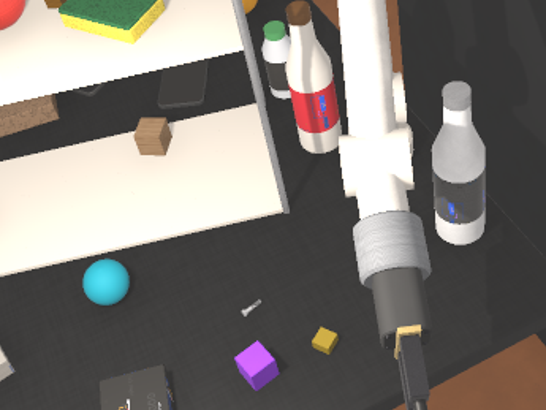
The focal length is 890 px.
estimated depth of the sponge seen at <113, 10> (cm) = 100
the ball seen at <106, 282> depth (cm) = 109
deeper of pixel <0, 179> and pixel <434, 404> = pixel <434, 404>
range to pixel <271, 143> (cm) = 107
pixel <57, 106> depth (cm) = 139
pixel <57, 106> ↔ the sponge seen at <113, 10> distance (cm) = 43
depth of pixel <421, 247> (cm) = 86
